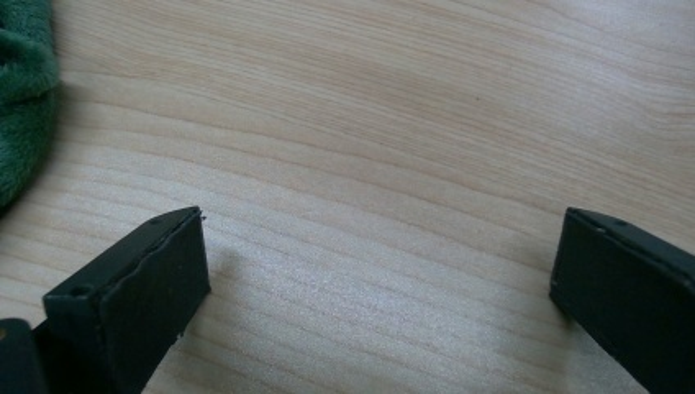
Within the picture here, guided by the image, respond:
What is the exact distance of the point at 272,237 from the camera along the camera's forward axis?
101mm

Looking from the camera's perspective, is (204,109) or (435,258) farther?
(204,109)

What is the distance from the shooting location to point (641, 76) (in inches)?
5.12

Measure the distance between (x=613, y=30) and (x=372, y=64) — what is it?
99 millimetres

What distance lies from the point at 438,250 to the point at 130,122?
10.9cm

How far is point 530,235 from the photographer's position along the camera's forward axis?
4.00 inches

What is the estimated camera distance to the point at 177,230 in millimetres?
71

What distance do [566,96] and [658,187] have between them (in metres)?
0.04

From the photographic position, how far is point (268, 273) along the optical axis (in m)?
0.10

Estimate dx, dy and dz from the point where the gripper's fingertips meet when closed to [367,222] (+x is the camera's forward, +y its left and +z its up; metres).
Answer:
(-0.009, 0.003, -0.001)

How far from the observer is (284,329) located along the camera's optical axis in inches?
3.50

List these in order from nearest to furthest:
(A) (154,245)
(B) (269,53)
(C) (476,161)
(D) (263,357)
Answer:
(A) (154,245), (D) (263,357), (C) (476,161), (B) (269,53)

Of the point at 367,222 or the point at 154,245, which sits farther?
the point at 367,222

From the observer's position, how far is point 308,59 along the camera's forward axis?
5.26 inches

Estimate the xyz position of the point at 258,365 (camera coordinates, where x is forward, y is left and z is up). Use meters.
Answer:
(0.085, 0.021, -0.040)

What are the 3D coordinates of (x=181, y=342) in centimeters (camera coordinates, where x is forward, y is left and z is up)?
(8.8, 4.1, -3.6)

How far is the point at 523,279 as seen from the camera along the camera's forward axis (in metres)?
0.10

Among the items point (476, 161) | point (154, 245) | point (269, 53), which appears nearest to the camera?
point (154, 245)

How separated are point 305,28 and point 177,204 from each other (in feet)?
0.28

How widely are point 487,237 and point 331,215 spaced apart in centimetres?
4.5

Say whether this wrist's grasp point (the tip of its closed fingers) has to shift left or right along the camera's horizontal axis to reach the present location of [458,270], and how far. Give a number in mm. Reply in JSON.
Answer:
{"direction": "right", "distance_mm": 22}

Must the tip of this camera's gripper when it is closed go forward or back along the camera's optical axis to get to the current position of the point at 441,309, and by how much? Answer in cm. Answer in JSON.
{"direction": "back", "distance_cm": 2.2}

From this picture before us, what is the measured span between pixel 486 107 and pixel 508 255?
5.3 centimetres

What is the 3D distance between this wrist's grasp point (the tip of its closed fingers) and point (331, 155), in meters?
0.02

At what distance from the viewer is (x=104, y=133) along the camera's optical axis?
118mm

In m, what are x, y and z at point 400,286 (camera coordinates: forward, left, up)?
(0.093, -0.014, -0.024)

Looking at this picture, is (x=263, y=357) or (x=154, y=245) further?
(x=263, y=357)
